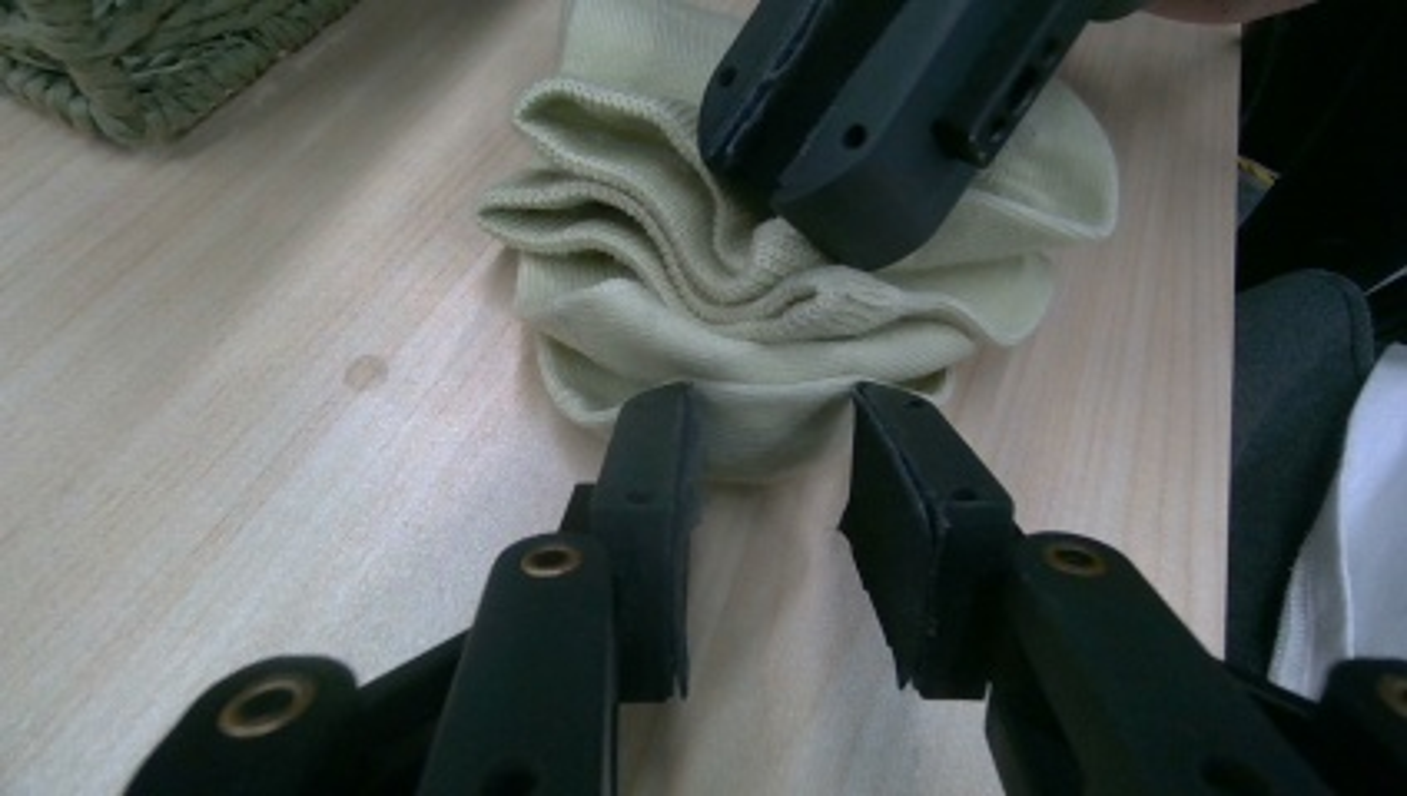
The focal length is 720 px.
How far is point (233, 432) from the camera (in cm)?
10.1
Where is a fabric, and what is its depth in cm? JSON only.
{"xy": [1345, 601], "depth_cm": 18.6}
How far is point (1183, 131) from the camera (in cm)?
20.0
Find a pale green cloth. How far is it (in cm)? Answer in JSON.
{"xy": [675, 290], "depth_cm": 9.6}
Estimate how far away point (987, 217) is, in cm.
9.6
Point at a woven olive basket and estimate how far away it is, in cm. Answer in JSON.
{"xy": [131, 64], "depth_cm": 10.7}
